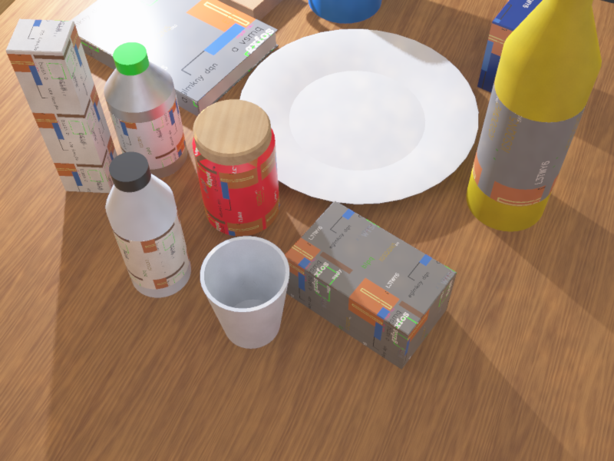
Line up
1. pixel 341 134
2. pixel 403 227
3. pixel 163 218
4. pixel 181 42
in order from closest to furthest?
pixel 163 218 → pixel 403 227 → pixel 341 134 → pixel 181 42

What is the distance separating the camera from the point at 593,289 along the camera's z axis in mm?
698

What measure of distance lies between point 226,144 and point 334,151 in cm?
17.4

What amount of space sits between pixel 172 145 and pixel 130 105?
0.226ft

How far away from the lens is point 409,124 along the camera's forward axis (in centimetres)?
81.2

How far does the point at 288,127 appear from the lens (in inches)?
31.92

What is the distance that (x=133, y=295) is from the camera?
2.296ft

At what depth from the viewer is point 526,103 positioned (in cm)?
60.5

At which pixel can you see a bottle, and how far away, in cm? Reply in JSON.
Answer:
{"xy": [146, 227], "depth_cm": 61.3}

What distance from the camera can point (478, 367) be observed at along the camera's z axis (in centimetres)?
65.5

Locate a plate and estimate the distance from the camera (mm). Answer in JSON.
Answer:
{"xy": [364, 115], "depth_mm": 820}

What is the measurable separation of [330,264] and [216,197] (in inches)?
4.90

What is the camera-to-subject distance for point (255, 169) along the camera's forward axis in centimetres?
65.9

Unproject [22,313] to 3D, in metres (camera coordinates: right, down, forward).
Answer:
(-0.254, 0.074, 0.691)

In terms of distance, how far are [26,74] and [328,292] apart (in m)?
0.31

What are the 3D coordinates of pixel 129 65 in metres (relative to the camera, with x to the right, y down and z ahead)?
(-0.156, -0.145, 0.678)

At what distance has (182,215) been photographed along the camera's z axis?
75.1cm

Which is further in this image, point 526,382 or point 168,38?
point 168,38

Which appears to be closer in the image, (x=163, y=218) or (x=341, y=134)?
(x=163, y=218)
